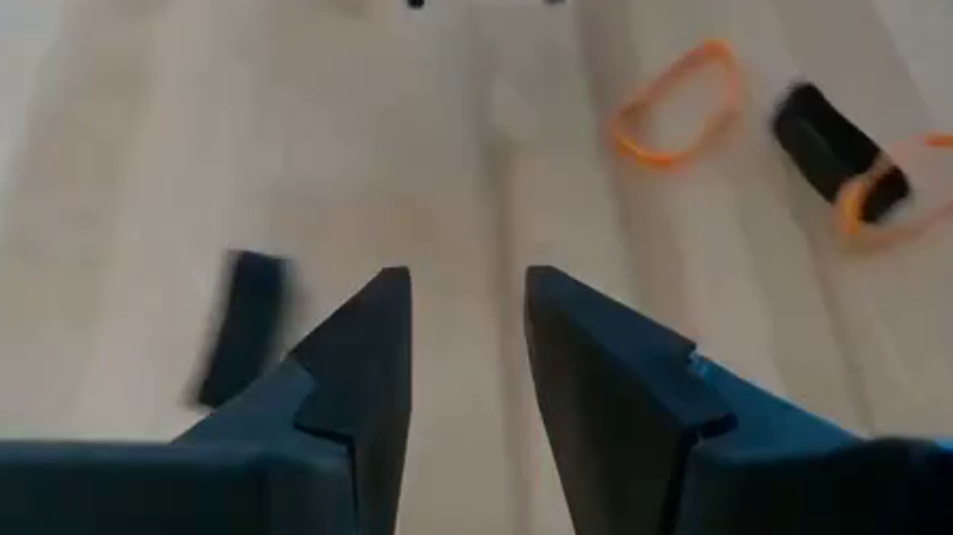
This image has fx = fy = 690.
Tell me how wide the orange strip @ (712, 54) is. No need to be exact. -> 36 millimeters
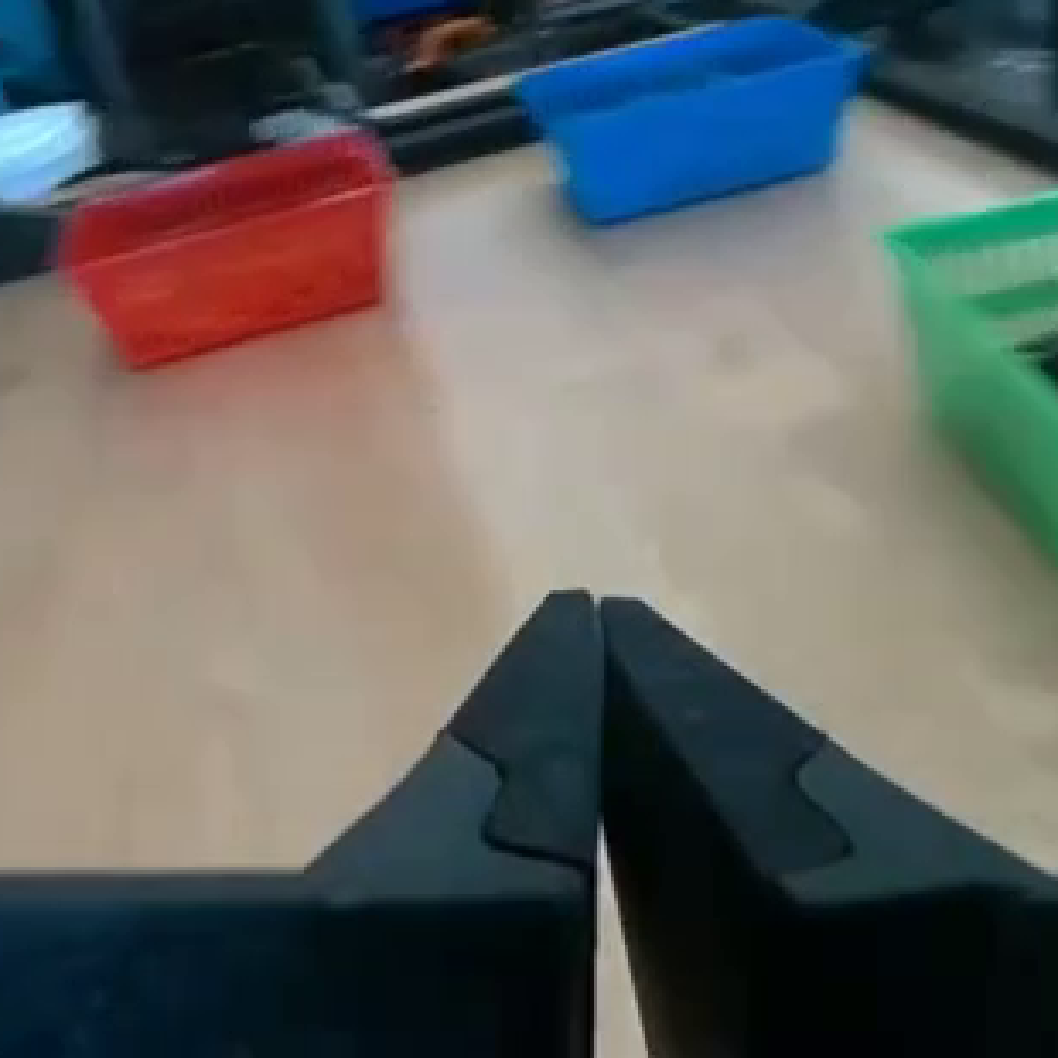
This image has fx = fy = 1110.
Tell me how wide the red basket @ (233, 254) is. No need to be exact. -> 138 millimeters
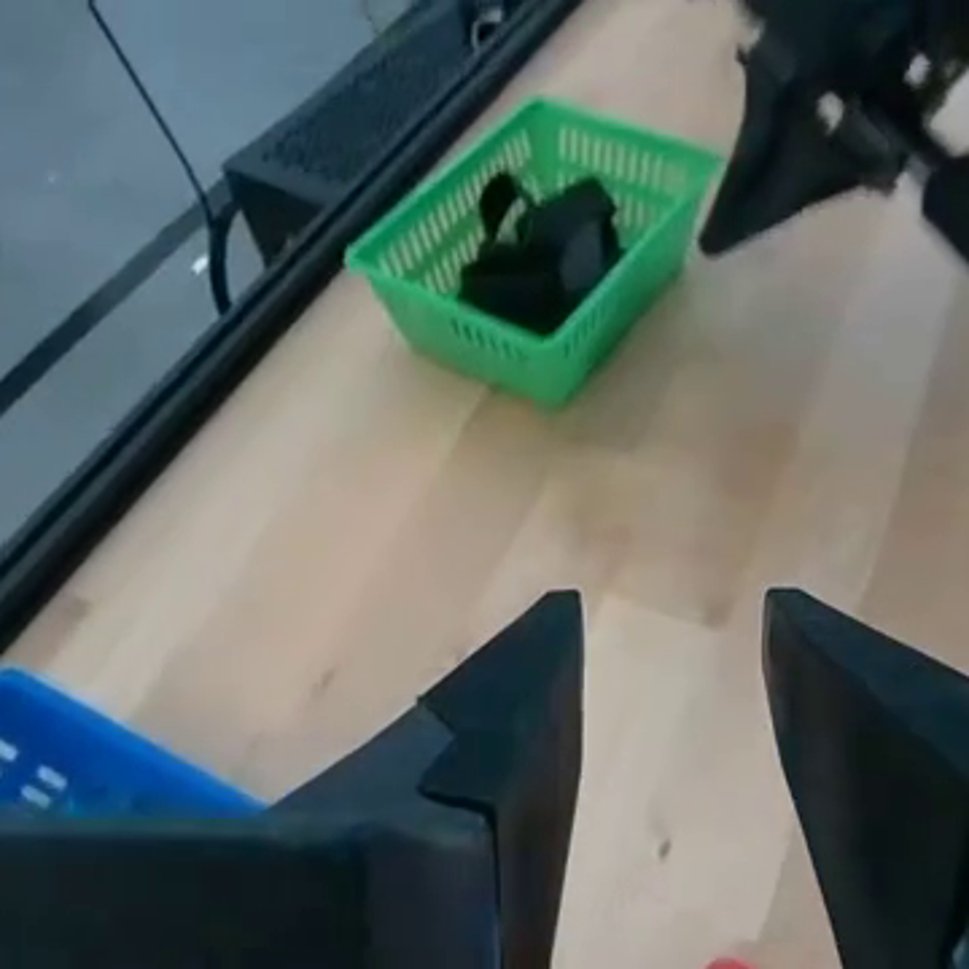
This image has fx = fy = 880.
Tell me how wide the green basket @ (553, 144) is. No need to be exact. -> 156 millimeters
